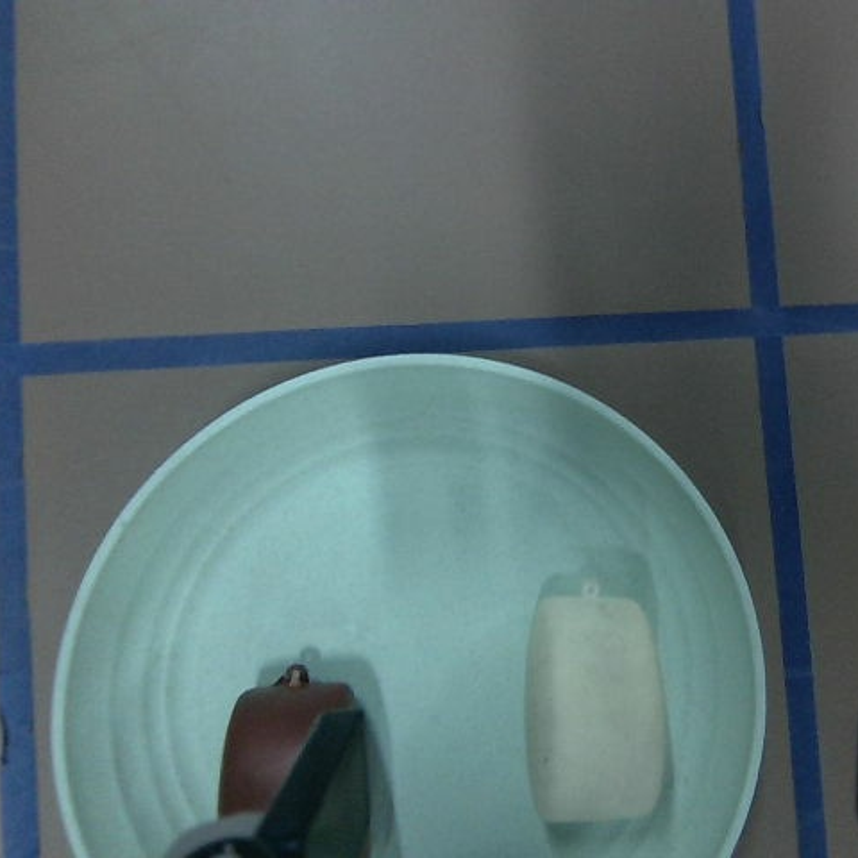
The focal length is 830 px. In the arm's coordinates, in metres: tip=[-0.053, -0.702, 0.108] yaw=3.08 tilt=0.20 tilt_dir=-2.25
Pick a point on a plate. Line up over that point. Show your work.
Plate: pixel (372, 519)
Where the gripper would land: (547, 639)
Gap right in the image ≈ -0.053 m
Gap up in the image ≈ 0.037 m
Image right, in the arm's axes = (cos(yaw), sin(yaw)) = (cos(3.08), sin(3.08)) = (-0.998, 0.062)
Image up, in the arm's axes = (-sin(yaw), cos(yaw)) = (-0.062, -0.998)
Move = gap right · image right + gap up · image up = -0.053 · (-0.998, 0.062) + 0.037 · (-0.062, -0.998) = (0.051, -0.040) m
New position = tip + move = (-0.053, -0.702) + (0.051, -0.040) = (-0.002, -0.742) m
Length of the move = √(0.051² + (-0.040)²) = 0.065 m
Lined up before moving (within 0.02 m)? 0.065 ≥ 0.02, so no
